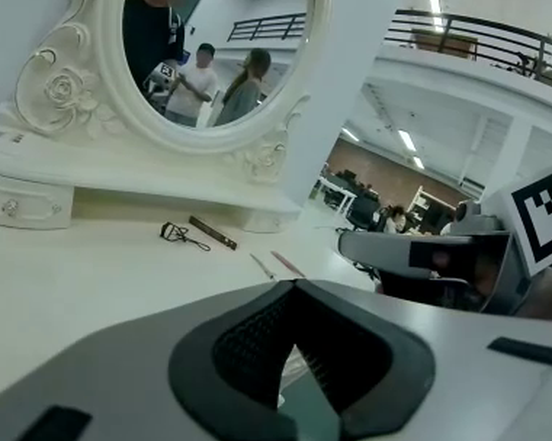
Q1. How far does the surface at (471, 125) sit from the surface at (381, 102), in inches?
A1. It comes to 65.1 inches.

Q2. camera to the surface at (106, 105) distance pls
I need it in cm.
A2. Roughly 31.1 centimeters.

